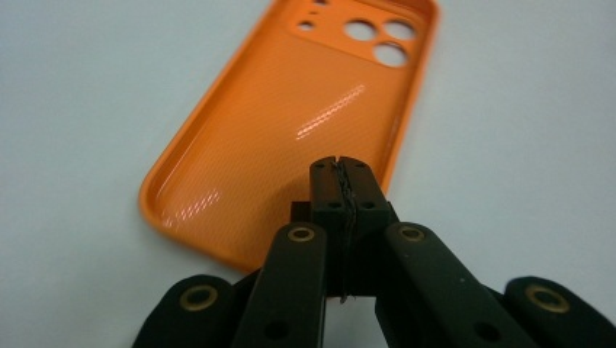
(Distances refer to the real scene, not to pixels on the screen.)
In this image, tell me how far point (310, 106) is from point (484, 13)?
0.125 m

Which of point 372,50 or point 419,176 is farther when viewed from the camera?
point 372,50

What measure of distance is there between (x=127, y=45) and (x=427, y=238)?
0.495 ft

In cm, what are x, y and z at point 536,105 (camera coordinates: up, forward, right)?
(3.3, 14.7, 10.8)

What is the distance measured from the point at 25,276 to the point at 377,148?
0.125 meters

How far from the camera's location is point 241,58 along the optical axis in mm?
140

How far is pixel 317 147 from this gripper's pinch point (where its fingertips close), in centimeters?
2.2

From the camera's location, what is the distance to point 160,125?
12.5cm

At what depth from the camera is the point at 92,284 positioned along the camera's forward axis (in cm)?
9.6

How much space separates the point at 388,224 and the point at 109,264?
3.42 inches

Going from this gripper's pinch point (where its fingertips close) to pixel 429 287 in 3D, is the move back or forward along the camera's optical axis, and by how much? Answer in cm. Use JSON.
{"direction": "back", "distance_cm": 6.1}

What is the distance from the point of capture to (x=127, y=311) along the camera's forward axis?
0.306 ft

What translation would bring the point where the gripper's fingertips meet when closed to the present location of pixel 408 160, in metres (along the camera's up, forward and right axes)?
(0.013, 0.013, 0.031)

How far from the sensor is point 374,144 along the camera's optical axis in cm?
12.8

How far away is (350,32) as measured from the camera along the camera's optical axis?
0.157 m

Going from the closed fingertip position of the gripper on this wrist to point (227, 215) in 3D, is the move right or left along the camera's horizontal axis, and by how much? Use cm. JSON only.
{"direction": "left", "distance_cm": 3.8}

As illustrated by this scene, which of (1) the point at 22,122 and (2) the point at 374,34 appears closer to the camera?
(1) the point at 22,122

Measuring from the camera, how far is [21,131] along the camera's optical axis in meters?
0.118

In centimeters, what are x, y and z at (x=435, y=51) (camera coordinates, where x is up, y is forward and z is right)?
(6.2, 15.9, 6.4)

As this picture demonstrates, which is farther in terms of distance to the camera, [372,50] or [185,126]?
[372,50]

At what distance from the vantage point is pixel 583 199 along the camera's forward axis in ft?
0.411

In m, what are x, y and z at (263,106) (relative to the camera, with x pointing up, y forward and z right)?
(0.028, 0.131, -0.018)

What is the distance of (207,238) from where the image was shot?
10.5cm

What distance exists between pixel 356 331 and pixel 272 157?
6.6 cm

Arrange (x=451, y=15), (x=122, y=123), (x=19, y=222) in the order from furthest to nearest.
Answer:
(x=451, y=15) → (x=122, y=123) → (x=19, y=222)

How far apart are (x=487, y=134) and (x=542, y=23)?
9.7cm

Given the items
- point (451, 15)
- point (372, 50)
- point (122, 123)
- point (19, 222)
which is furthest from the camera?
point (451, 15)
